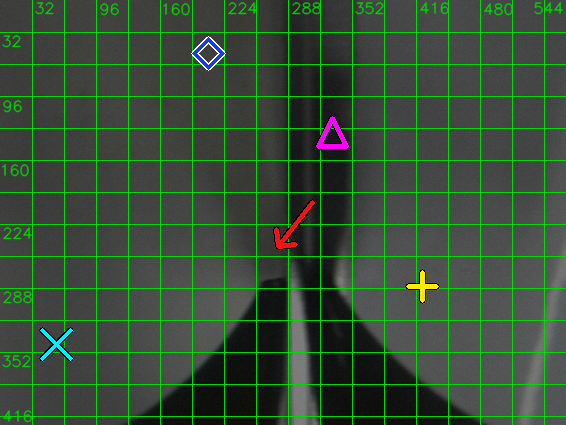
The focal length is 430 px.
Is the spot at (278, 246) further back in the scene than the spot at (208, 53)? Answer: yes
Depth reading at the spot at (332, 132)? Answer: 11.0 centimeters
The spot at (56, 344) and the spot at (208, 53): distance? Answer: 9.6 centimeters
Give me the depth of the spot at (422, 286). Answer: 12.7 centimeters
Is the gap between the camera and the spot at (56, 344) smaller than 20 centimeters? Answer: yes
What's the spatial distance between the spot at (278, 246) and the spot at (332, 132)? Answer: 3.6 centimeters
